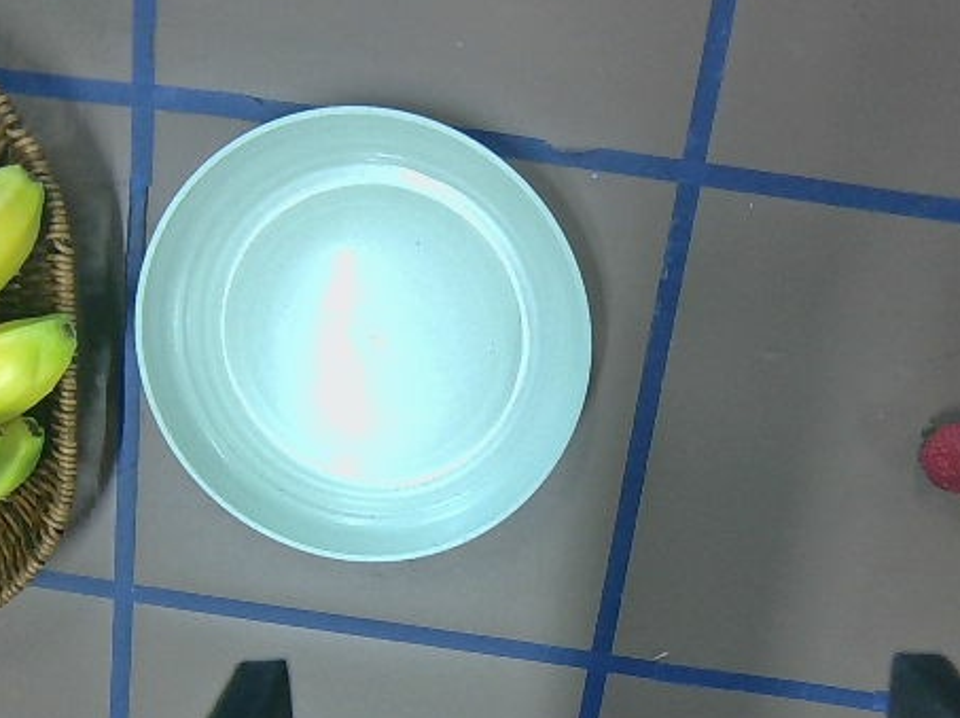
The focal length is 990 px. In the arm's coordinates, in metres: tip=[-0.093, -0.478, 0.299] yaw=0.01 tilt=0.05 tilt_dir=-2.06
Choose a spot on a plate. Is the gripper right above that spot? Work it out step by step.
Plate: pixel (365, 308)
Where the gripper would land: (573, 364)
Offset right in the image ≈ -0.093 m
Offset up in the image ≈ 0.025 m
Image right, in the arm's axes = (cos(yaw), sin(yaw)) = (cos(0.01), sin(0.01)) = (1.000, 0.010)
Image up, in the arm's axes = (-sin(yaw), cos(yaw)) = (-0.010, 1.000)
Move = offset right × image right + offset up × image up = -0.093 × (1.000, 0.010) + 0.025 × (-0.010, 1.000) = (-0.093, 0.024) m
Target = tip + move = (-0.093, -0.478) + (-0.093, 0.024) = (-0.186, -0.454) m
Distance to move = √((-0.093)² + 0.024²) = 0.096 m
Lined up (within 0.02 m)? 0.096 ≥ 0.02, so no
